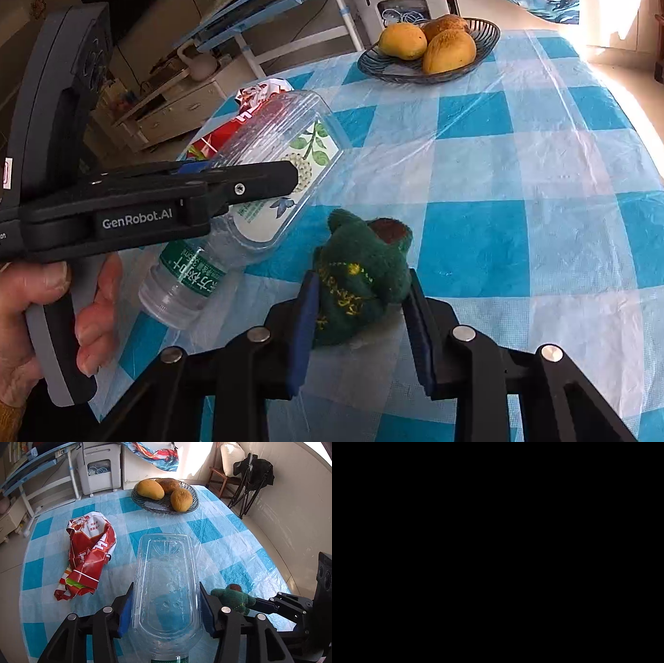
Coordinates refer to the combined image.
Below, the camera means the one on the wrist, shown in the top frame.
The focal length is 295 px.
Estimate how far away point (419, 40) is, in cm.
26.5
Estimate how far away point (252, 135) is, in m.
0.15
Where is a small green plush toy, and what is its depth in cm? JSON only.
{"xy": [361, 269], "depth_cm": 11.5}
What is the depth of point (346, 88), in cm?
29.5
